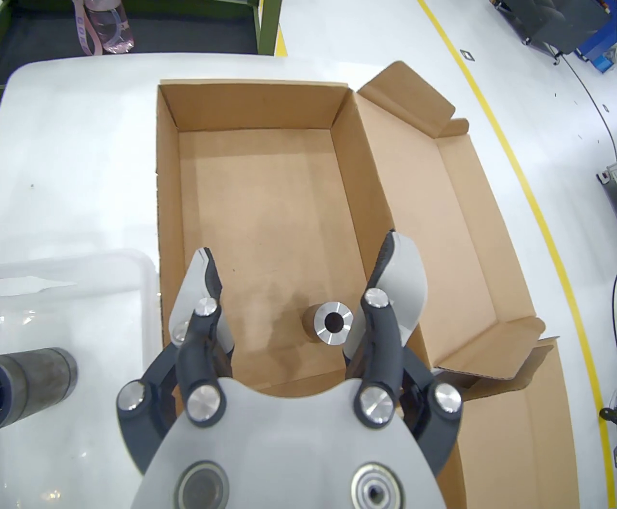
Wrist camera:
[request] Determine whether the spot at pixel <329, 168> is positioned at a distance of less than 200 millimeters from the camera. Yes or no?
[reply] no
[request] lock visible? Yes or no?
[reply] no
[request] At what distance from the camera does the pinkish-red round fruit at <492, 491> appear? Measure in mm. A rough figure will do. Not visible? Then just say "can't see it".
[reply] can't see it
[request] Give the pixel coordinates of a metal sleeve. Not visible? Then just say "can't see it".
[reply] <332, 323>
